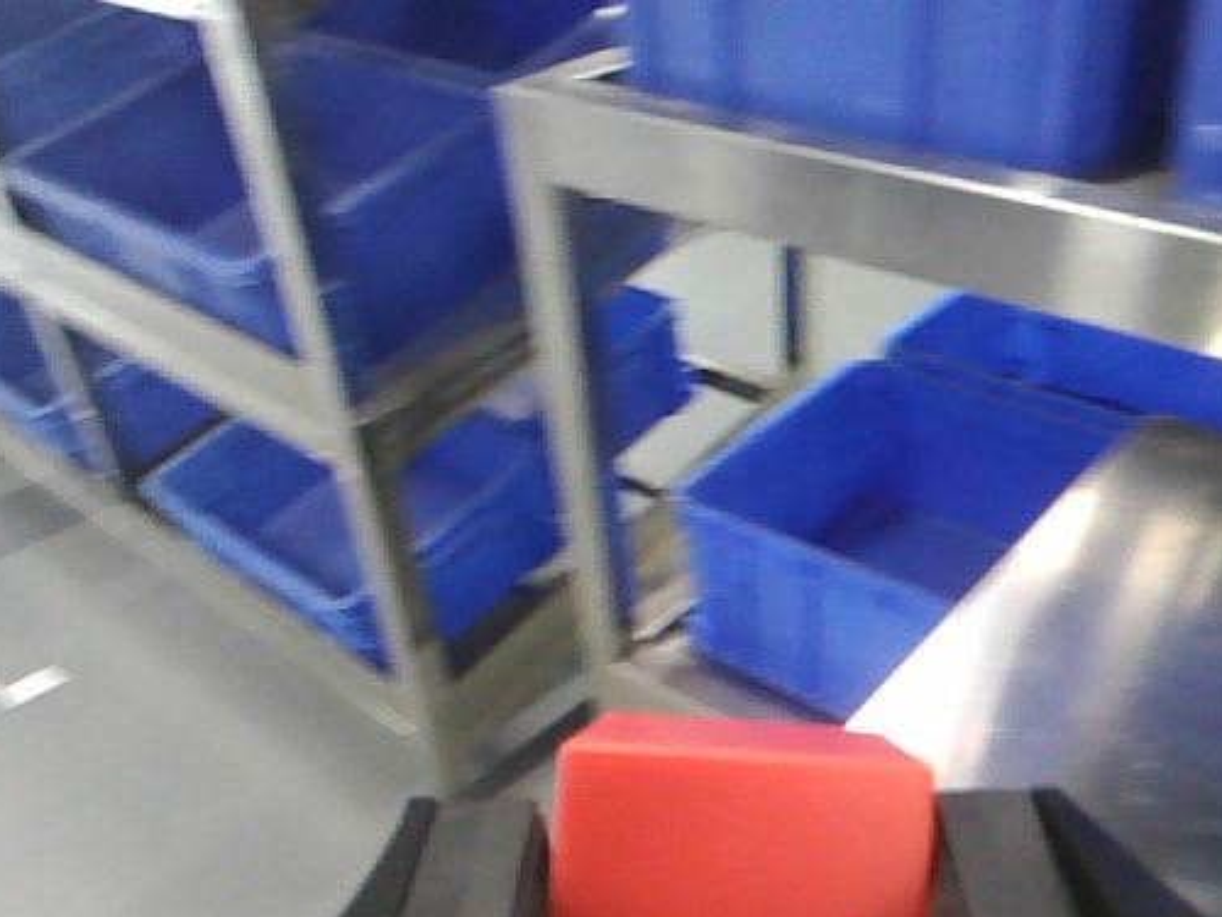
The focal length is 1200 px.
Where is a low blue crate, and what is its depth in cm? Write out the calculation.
Location: (839, 526)
Endpoints: (711, 657), (969, 389)
Size in pixels = √((969 − 711)² + (657 − 389)²) = 372 px
Actual size ≈ 36.0 cm
Depth = focal length × actual size / size in pixels = 1200 × 36.0 / 372 = 116.1 cm
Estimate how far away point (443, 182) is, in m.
1.174
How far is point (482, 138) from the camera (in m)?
1.196
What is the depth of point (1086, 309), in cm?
62.7
